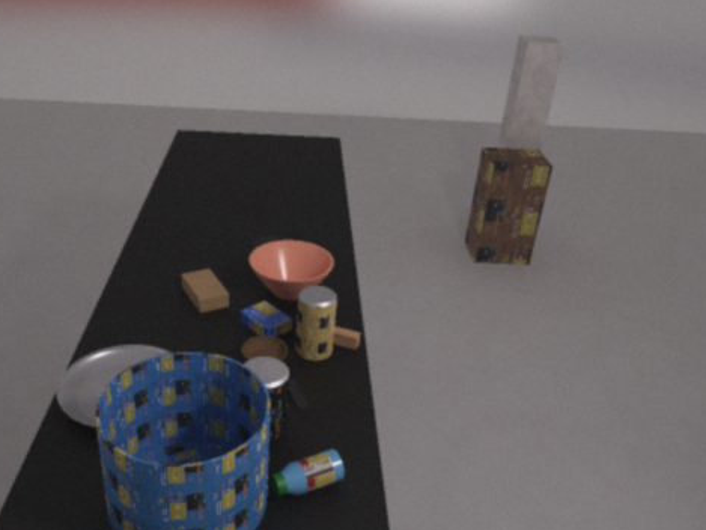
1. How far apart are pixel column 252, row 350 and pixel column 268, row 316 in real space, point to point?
0.087 meters
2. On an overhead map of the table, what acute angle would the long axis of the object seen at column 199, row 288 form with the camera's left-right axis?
59 degrees
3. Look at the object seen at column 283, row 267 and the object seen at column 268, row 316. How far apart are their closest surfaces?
0.032 meters
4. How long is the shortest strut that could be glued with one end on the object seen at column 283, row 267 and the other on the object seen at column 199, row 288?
0.067 meters
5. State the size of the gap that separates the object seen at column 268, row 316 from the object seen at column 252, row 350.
0.014 meters
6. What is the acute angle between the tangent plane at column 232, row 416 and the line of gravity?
0 degrees
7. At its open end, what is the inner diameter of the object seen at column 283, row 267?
0.161 meters
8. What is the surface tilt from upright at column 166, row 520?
0 degrees
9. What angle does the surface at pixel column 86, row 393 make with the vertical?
89 degrees
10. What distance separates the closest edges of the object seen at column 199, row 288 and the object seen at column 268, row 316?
0.056 meters
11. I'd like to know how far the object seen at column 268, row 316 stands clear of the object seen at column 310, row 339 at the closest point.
0.043 meters
